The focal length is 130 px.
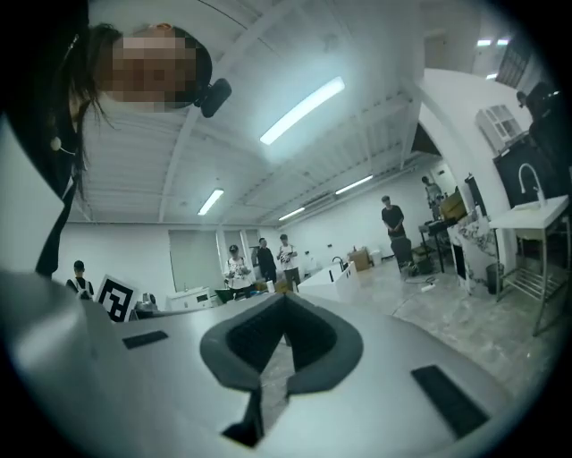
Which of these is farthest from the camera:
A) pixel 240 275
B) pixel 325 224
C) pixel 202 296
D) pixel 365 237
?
pixel 325 224

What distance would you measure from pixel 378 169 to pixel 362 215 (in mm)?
1576

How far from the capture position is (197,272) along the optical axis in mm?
3285

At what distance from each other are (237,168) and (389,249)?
486.2 centimetres

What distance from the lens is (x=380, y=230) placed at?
3873 mm

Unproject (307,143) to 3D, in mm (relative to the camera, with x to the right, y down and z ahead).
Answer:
(401, -1463, 2138)

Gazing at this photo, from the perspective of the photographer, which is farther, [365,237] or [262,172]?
[365,237]

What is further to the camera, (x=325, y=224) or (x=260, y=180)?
(x=325, y=224)

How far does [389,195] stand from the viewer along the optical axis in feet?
11.957

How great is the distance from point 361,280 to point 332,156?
9.774 feet

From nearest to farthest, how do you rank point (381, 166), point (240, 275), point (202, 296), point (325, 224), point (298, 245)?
point (240, 275), point (202, 296), point (381, 166), point (325, 224), point (298, 245)

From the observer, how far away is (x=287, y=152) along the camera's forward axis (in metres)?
2.247

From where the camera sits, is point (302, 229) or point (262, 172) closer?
point (262, 172)

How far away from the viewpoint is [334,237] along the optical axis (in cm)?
486.1

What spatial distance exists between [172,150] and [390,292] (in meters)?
4.004

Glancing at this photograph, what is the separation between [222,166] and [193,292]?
9.435 ft

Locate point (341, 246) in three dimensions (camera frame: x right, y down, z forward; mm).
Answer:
(2122, 733, 4704)

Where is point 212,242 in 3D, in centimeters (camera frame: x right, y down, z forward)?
(-227.4, 51.6, 394.8)

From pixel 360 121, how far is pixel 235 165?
86.93 inches

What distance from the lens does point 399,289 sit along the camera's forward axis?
1.707 metres

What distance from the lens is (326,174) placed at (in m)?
3.333

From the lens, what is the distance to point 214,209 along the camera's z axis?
137.70 inches

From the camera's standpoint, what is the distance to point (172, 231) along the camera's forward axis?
3.099 m
